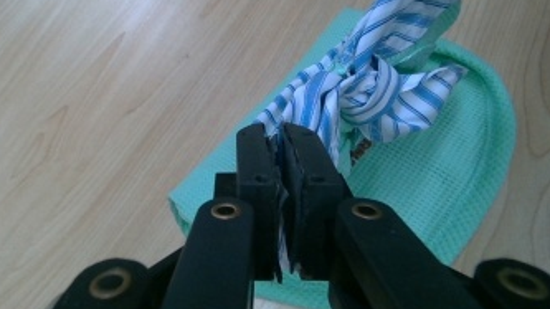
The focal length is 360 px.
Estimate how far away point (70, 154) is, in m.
0.240
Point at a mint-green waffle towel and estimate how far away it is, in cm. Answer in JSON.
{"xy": [433, 172], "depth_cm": 18.5}
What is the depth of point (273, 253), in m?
0.080
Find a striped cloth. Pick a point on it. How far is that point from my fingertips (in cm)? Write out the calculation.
Where the fingertips would meet: at (267, 157), depth: about 11.4 cm
Striped cloth: at (350, 93), depth: about 11.4 cm
Forward = object depth - fingertip depth = 11.4 - 11.4 = 0.0 cm
Right of the fingertips: about 2.7 cm
Down from the fingertips: about -2.0 cm
Straight-line distance = sqrt(forward^2 + right^2 + down^2) = sqrt(0.0^2 + 2.7^2 + (-2.0)^2) = 3.4 cm
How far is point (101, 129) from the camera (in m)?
0.244
